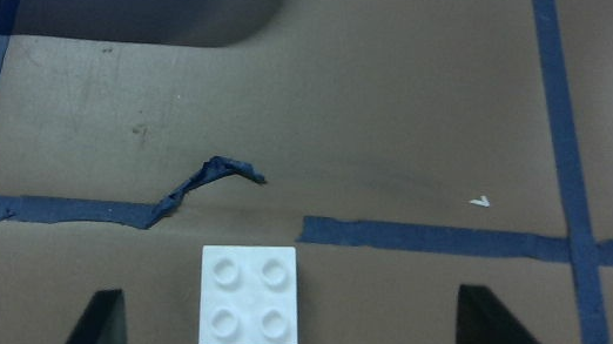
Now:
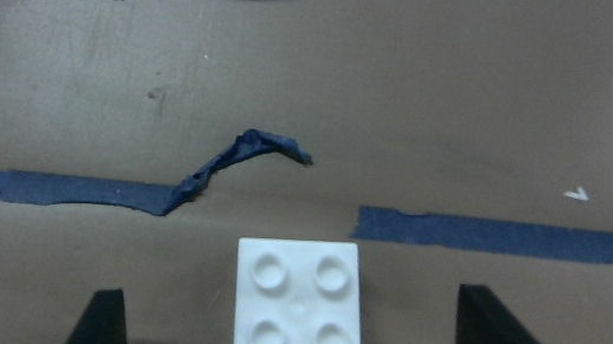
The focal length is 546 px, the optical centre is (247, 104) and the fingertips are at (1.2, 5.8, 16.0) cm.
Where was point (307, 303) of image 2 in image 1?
[256, 294]
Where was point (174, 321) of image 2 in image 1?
[156, 312]
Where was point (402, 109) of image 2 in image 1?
[339, 136]
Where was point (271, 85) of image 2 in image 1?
[232, 119]
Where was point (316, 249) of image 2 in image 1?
[263, 252]
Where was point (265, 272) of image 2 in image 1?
[223, 272]
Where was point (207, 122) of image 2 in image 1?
[180, 151]
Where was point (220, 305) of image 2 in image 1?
[192, 299]
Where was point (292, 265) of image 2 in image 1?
[244, 266]
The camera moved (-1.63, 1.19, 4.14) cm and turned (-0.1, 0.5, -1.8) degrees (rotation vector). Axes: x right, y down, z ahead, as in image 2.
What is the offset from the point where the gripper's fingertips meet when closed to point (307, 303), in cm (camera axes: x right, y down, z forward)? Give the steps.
Same point in image 1: (256, 294)
Lens distortion: small
Without the rotation = (256, 294) rotated by (0.1, -0.5, 1.8) degrees = (245, 293)
Disparity in x = 245 - 307 = -62 px
Pixels from centre = 245 - 247 = -2 px
Depth = (focal length * move right - pixels from centre * move ahead) / disparity = (546 * (-1.63) - (-2) * 4.14) / (-62) = (-889.98 - (-8.28)) / (-62) = -881.7 / (-62) = 14.2 cm
Right of the camera = (x - centre x) * depth / focal length = (307 - 247) * 14.2 / 546 = 1.6 cm
Down from the camera = (y - centre y) * depth / focal length = (303 - 104) * 14.2 / 546 = 5.2 cm
Offset = (right, down, depth) - fingertips = (1.6, 5.2, 14.2) - (1.2, 5.8, 16.0) = (0.4, -0.6, -1.8) cm
Between the fingers? yes
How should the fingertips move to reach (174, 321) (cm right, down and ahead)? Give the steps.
Same point in image 1: (156, 312)
Lens distortion: small
Without the rotation = (156, 312) rotated by (0.1, -0.5, 1.8) degrees = (145, 308)
Disparity in x = 145 - 174 = -29 px
Pixels from centre = 145 - 247 = -102 px
Depth = (focal length * move right - pixels from centre * move ahead) / disparity = (546 * (-1.63) - (-102) * 4.14) / (-29) = (-889.98 - (-422.28)) / (-29) = -467.7 / (-29) = 16.1 cm
Right of the camera = (x - centre x) * depth / focal length = (174 - 247) * 16.1 / 546 = -2.2 cm
Down from the camera = (y - centre y) * depth / focal length = (321 - 104) * 16.1 / 546 = 6.4 cm
Offset = (right, down, depth) - fingertips = (-2.2, 6.4, 16.1) - (1.2, 5.8, 16.0) = (-3.4, 0.6, 0.1) cm
Between the fingers? maybe
